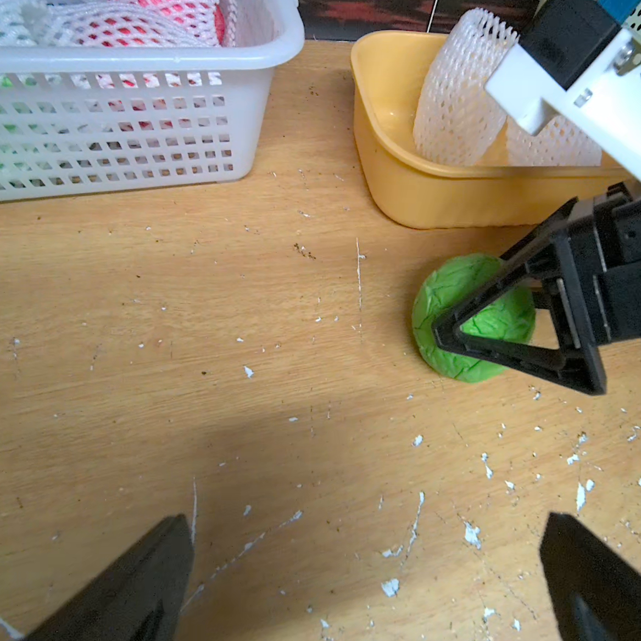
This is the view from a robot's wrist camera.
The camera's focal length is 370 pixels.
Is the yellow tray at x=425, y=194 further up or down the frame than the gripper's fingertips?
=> Up.
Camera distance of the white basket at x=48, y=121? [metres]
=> 0.197
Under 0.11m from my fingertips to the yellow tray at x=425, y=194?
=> No.
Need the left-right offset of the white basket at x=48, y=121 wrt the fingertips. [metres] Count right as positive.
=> -0.166
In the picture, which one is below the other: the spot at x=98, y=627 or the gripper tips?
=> The spot at x=98, y=627.
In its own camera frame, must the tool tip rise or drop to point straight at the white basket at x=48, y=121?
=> up
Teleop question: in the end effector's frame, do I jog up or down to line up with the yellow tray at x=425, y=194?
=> up
